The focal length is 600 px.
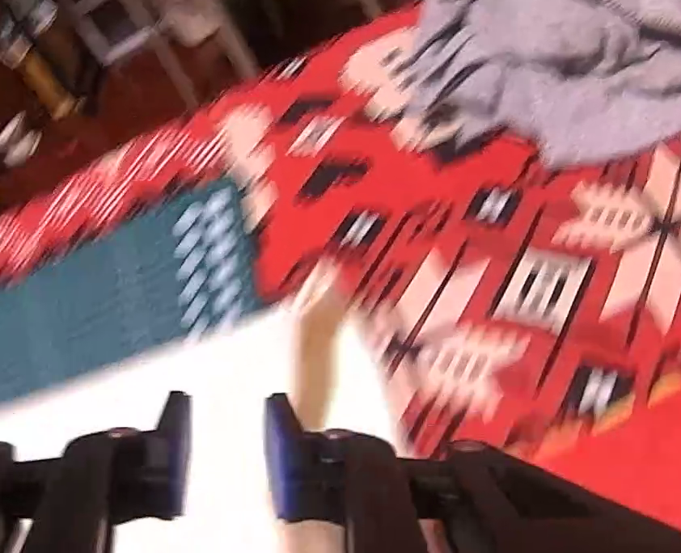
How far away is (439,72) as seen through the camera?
31.3 cm

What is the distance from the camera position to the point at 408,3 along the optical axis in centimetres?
135.1

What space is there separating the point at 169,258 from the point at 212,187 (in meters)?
0.054

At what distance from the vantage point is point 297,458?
0.318 feet

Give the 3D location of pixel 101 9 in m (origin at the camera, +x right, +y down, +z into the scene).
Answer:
(-0.744, -0.873, 1.696)

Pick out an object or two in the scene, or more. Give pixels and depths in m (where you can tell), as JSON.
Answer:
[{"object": "white cloth", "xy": [116, 416]}, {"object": "green cutting mat", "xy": [83, 327], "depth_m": 0.329}, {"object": "crumpled grey garment", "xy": [569, 51], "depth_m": 0.279}, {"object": "red patterned cover", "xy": [650, 375], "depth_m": 0.205}]

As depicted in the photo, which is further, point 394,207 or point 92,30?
point 92,30

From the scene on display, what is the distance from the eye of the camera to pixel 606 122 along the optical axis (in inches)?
10.68

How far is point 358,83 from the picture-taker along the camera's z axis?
1.232ft

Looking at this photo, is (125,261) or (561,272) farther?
(125,261)

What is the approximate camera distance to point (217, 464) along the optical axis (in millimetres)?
242

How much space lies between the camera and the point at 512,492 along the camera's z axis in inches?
3.17

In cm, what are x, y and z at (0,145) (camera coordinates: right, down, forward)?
(-103.4, -40.7, 160.6)

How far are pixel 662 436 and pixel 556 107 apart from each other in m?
0.166

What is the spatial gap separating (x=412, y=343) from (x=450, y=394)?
0.030 meters

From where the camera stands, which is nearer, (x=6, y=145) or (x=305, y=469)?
(x=305, y=469)

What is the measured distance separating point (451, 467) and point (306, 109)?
325mm

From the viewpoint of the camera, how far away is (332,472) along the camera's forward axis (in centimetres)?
9.2
